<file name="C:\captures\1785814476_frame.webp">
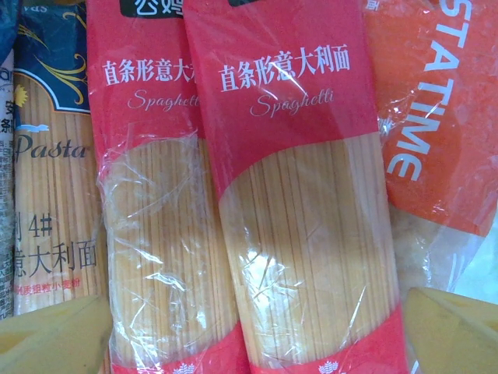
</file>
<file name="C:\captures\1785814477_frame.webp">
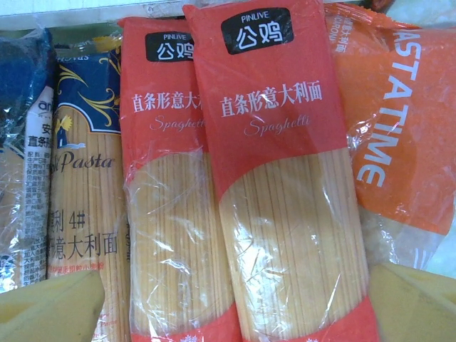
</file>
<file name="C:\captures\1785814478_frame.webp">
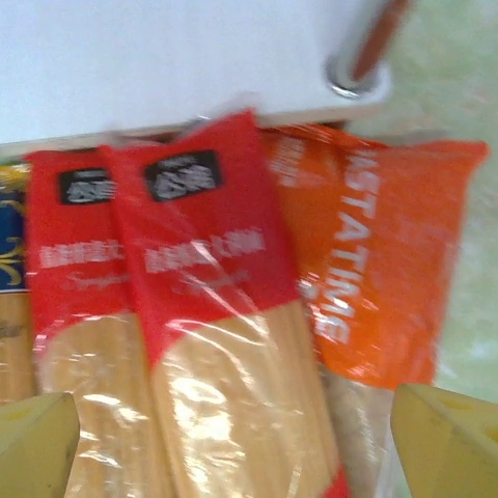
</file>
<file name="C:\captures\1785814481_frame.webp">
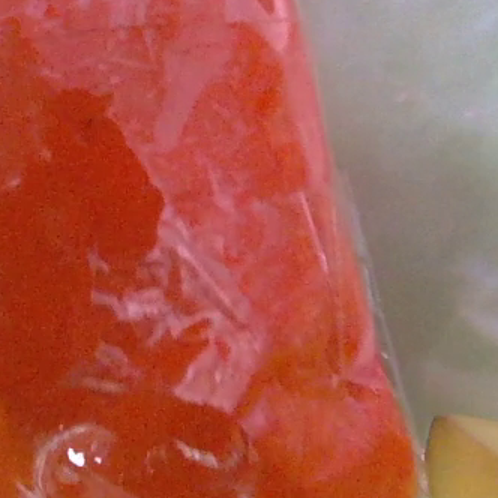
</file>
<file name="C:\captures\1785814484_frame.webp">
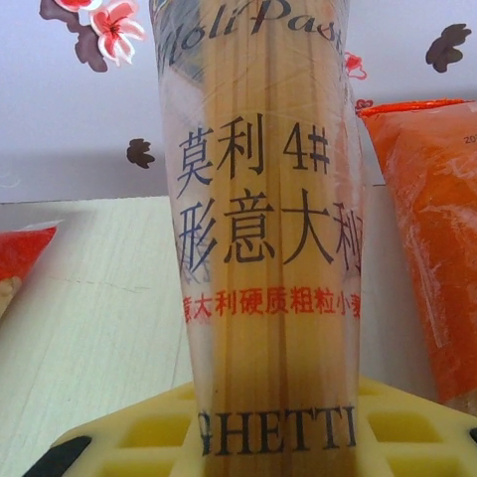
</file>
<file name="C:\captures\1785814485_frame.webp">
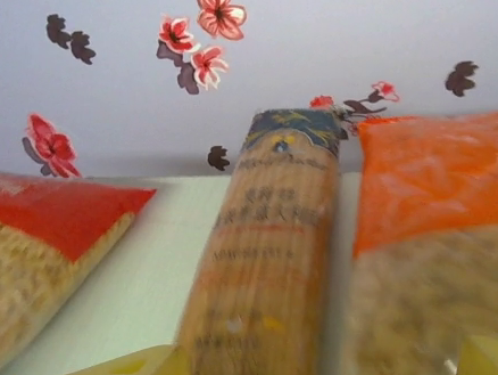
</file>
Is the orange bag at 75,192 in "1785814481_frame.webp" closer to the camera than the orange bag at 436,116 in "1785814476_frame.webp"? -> Yes.
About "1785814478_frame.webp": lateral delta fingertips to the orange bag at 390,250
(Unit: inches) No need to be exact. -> right: 3
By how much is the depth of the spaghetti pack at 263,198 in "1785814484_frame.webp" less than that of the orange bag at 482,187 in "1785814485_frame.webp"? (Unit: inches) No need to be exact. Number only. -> 7
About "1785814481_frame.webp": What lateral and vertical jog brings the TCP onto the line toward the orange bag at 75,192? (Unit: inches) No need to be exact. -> left: 0, up: 2
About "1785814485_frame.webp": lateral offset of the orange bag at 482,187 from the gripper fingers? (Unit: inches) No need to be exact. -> right: 3
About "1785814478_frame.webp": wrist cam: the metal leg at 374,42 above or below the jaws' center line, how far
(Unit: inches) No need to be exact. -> up: 3
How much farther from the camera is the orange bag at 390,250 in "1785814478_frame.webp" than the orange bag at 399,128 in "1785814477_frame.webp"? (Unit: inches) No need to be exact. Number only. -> 2
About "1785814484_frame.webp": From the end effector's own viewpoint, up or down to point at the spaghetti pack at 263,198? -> up
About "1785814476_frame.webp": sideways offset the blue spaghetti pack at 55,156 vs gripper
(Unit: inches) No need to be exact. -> left: 4
